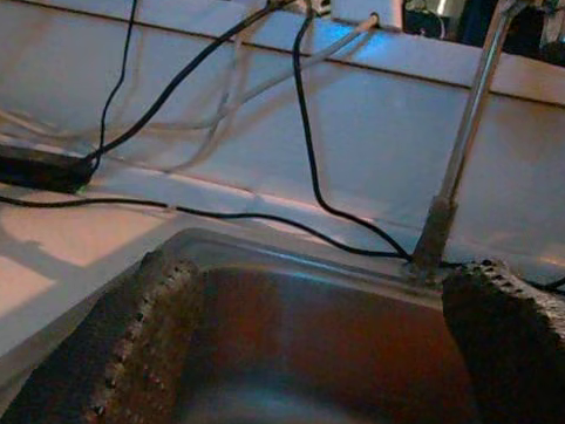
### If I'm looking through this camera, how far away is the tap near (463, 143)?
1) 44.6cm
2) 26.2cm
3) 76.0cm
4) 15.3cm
1) 44.6cm

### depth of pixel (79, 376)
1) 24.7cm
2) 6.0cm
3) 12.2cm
2) 6.0cm

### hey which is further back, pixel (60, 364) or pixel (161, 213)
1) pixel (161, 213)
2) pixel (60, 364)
1) pixel (161, 213)

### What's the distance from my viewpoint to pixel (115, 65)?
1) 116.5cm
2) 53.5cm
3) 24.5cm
2) 53.5cm

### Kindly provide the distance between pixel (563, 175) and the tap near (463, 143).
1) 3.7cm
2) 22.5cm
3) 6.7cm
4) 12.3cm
4) 12.3cm

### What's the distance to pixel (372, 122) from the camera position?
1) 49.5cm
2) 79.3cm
1) 49.5cm

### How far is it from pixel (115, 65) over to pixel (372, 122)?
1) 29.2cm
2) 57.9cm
1) 29.2cm

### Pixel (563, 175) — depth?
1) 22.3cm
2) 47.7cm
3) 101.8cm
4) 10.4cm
2) 47.7cm

